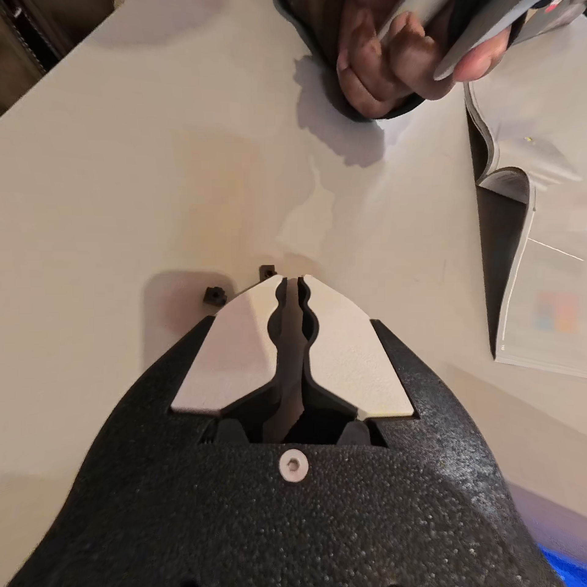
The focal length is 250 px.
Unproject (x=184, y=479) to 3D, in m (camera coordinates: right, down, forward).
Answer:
(-0.021, 0.036, 0.047)

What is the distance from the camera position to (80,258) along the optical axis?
0.413ft

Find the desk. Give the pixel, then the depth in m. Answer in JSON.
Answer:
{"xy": [159, 159], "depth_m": 0.151}

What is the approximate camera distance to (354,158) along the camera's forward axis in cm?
20.0

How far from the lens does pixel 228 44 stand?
189 millimetres

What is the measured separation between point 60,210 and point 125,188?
3.3 centimetres

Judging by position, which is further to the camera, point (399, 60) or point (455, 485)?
point (399, 60)

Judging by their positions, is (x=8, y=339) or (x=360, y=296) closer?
(x=8, y=339)

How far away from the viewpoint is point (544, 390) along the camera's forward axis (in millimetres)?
201

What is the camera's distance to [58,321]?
0.384 feet

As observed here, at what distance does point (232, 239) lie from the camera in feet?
0.50

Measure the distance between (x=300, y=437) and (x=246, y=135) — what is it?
0.653 ft

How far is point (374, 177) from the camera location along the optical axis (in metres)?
0.20

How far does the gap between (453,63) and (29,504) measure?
275 mm

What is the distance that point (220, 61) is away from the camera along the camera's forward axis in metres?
0.18

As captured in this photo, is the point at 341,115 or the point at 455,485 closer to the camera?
the point at 455,485

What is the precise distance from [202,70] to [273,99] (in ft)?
0.17

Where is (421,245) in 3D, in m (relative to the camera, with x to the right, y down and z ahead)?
(0.103, -0.039, 0.199)
